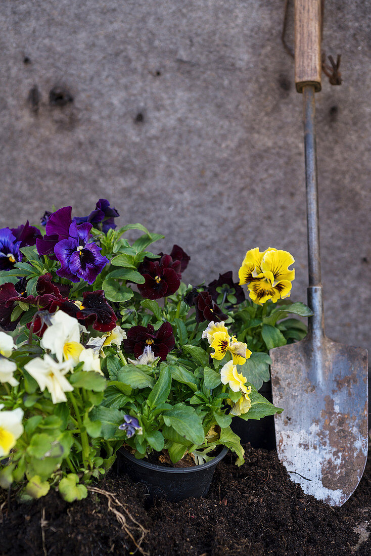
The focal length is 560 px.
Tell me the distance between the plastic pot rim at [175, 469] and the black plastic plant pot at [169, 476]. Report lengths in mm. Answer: 13 mm
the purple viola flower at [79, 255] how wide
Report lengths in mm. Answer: About 43 mm.
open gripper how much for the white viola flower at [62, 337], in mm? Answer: Something like 46 mm.
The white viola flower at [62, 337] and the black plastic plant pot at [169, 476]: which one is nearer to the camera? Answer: The white viola flower, it seems.
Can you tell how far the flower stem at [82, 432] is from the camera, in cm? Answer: It's roughly 46.3 cm from the lens.
